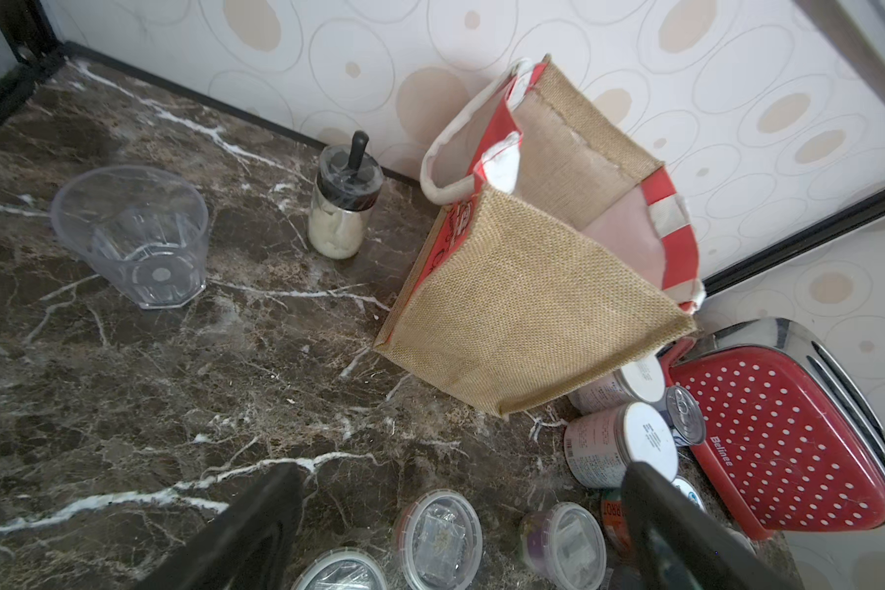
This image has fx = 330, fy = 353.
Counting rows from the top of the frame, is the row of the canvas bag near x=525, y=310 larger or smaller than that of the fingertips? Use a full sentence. The row number is smaller for the canvas bag near x=525, y=310.
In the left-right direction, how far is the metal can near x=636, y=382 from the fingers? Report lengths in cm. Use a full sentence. Measured sideways from the fingers, the position of the metal can near x=636, y=382 is 21.8cm to the right.
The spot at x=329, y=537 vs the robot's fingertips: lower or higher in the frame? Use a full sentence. In the frame, the spot at x=329, y=537 appears lower than the robot's fingertips.
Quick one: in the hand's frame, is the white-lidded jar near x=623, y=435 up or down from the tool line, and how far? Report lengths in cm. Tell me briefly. It's 20.6cm down in the gripper's frame.
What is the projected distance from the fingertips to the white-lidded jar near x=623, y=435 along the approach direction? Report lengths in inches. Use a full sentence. Along the gripper's pointing direction, the white-lidded jar near x=623, y=435 lies ahead of the fingertips by 7.8in.
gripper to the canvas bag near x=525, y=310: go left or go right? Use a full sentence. Measured against the claw, the canvas bag near x=525, y=310 lies right.
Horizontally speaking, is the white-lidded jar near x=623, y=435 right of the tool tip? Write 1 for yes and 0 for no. 1
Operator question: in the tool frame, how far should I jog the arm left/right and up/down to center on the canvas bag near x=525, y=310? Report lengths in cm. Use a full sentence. It's 5.4cm to the right and 4.7cm down in the gripper's frame.
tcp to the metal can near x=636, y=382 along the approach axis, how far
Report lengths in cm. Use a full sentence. Looking down the gripper's axis, the fingertips are behind the metal can near x=636, y=382 by 25.6cm.
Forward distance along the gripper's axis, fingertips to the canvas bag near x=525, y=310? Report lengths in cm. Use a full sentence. The axial distance from the jaws to the canvas bag near x=525, y=310 is 17.7cm.
